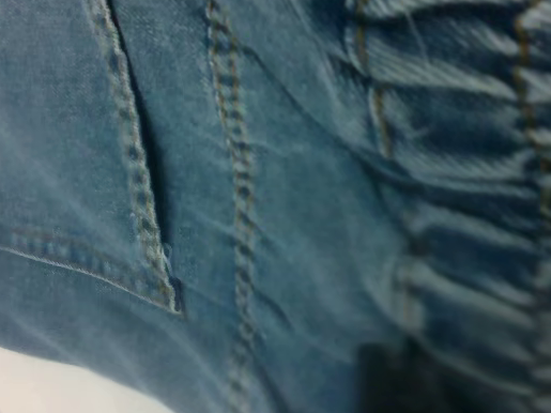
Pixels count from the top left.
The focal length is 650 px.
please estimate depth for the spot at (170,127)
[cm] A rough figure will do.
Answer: 18 centimeters
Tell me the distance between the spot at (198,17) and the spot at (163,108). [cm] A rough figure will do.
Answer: 3 centimeters
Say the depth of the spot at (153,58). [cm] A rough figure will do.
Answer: 18 centimeters
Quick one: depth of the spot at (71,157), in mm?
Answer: 221 millimeters
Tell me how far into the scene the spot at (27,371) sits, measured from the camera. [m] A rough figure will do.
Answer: 0.38 meters
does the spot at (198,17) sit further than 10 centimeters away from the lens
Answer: Yes
